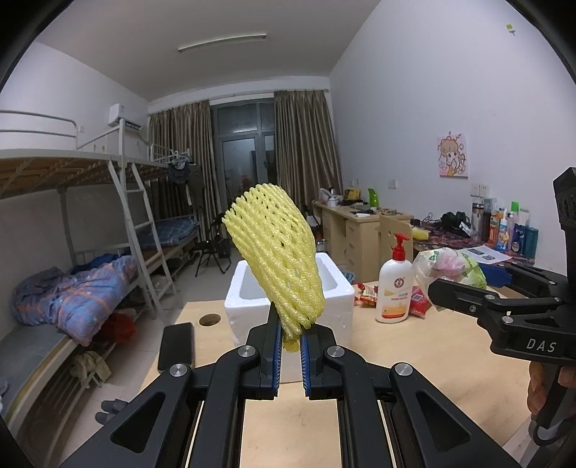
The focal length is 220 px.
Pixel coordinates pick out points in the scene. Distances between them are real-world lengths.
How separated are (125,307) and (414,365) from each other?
237.8cm

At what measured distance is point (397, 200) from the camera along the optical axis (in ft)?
6.668

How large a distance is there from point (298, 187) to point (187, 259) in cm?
212.6

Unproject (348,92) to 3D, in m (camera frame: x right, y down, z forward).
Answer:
(0.864, -2.333, 2.578)

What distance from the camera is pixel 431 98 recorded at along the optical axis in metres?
1.138

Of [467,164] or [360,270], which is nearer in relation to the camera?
[467,164]

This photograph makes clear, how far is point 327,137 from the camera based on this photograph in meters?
3.439

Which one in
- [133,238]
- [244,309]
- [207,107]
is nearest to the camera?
[244,309]

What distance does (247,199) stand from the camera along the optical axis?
15.0cm

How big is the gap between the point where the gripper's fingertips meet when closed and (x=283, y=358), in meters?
0.214

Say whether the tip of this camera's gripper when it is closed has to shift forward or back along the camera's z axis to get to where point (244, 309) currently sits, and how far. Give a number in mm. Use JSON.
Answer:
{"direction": "forward", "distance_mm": 142}

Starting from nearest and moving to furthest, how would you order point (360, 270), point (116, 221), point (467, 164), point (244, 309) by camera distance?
point (244, 309)
point (467, 164)
point (360, 270)
point (116, 221)

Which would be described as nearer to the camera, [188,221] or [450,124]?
[450,124]

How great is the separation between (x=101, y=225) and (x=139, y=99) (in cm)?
246.7

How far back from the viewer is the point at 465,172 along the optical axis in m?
1.060

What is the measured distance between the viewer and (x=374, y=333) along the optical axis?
42.4cm

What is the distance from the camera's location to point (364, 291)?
538 millimetres

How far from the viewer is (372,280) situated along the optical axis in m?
1.889

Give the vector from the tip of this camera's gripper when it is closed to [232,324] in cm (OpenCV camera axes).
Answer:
(-7.6, 6.4, 14.9)

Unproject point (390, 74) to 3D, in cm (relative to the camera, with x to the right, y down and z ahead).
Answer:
(100.1, -175.5, 151.7)

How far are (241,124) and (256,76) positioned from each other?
96.9 centimetres

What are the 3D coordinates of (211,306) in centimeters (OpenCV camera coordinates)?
(-21.9, 15.6, 58.3)

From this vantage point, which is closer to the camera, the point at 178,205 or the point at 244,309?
the point at 244,309

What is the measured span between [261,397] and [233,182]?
13.040ft

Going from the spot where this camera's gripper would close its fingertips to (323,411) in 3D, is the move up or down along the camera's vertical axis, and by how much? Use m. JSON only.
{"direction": "down", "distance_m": 0.200}

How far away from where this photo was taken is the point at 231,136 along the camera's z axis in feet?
11.387

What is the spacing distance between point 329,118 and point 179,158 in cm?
257.9
